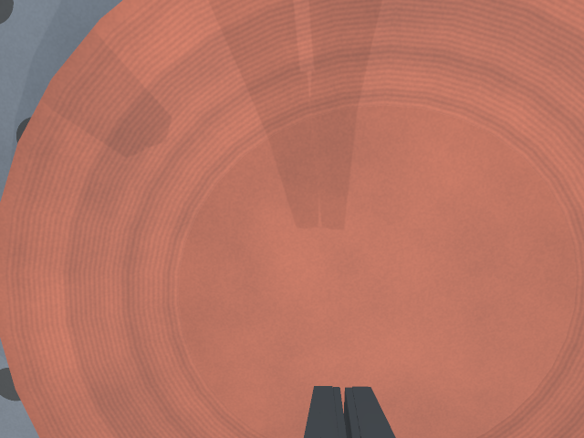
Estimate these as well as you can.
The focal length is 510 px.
Query: Check if the plate @ (303, 221) is closer to camera than the spot at (493, 36).
Result: no
Query: Check if the spot at (550, 51) is closer to camera than the spot at (148, 418).
Result: yes
Query: Taking depth into account, what's the distance between the plate @ (303, 221) and the spot at (493, 36), in centimetres? Just the number.
Result: 6.4
Query: I'm wondering how far the spot at (513, 423) is from the spot at (516, 212). Report lengths in centimetres. Just the number.
Result: 6.7
Query: How far is the spot at (513, 423) from me, looking through this camera, in centimetres? Just the number.
Result: 15.5
